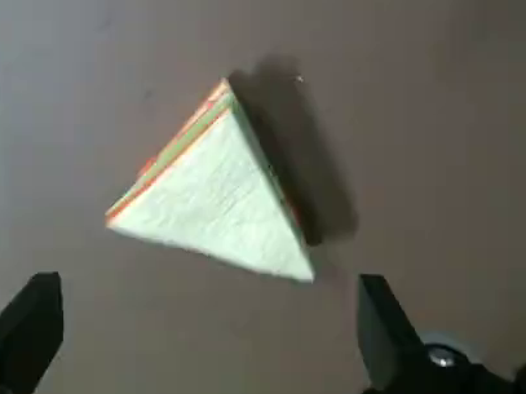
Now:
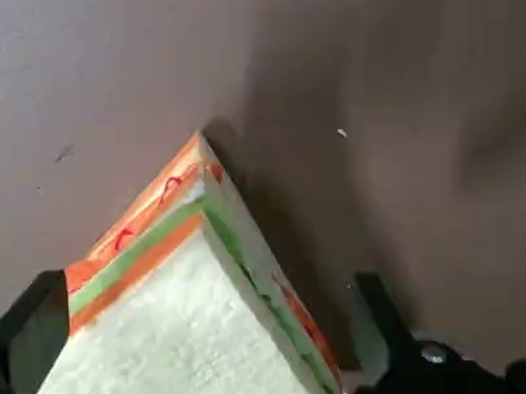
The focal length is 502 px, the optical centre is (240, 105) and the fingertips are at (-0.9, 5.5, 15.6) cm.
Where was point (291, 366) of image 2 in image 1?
[275, 198]
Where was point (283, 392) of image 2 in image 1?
[270, 215]
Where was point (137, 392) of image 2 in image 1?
[190, 216]
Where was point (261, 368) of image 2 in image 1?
[259, 199]
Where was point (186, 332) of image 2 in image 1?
[218, 174]
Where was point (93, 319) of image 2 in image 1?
[166, 171]
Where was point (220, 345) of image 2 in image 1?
[237, 181]
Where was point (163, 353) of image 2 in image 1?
[205, 188]
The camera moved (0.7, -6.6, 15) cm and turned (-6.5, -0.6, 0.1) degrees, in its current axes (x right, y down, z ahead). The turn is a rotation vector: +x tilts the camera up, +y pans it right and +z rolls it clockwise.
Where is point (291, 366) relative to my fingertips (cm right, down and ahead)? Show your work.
In image 1: (275, 198)
Lens distortion: small
With the camera's turn undone = (275, 198) rotated by (6.5, 0.6, -0.1) degrees = (280, 140)
Parallax in y = 140 - 366 = -226 px
Pixels from centre = 140 - 105 = 35 px
Depth = (focal length * move down - pixels from centre * move ahead) / parallax = (502 * (-6.6) - 35 * 15) / (-226) = (-3313.2 - 525) / (-226) = -3838.2 / (-226) = 17.0 cm
Right of the camera = (x - centre x) * depth / focal length = (291 - 240) * 17.0 / 502 = 1.7 cm
Down from the camera = (y - centre y) * depth / focal length = (366 - 105) * 17.0 / 502 = 8.8 cm
From the fingertips = (right, down, depth) - fingertips = (1.7, 8.8, 17.0) - (-0.9, 5.5, 15.6) = (2.6, 3.3, 1.4) cm
Would closing now pinch that exact spot? no
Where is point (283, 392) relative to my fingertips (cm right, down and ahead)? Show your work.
In image 1: (270, 215)
Lens distortion: small
With the camera's turn undone = (270, 215) rotated by (6.5, 0.6, -0.1) degrees = (275, 157)
Parallax in y = 157 - 392 = -235 px
Pixels from centre = 157 - 105 = 52 px
Depth = (focal length * move down - pixels from centre * move ahead) / parallax = (502 * (-6.6) - 52 * 15) / (-235) = (-3313.2 - 780) / (-235) = -4093.2 / (-235) = 17.4 cm
Right of the camera = (x - centre x) * depth / focal length = (283 - 240) * 17.4 / 502 = 1.5 cm
Down from the camera = (y - centre y) * depth / focal length = (392 - 105) * 17.4 / 502 = 9.9 cm
From the fingertips = (right, down, depth) - fingertips = (1.5, 9.9, 17.4) - (-0.9, 5.5, 15.6) = (2.4, 4.4, 1.8) cm
Would closing now pinch that exact spot? no
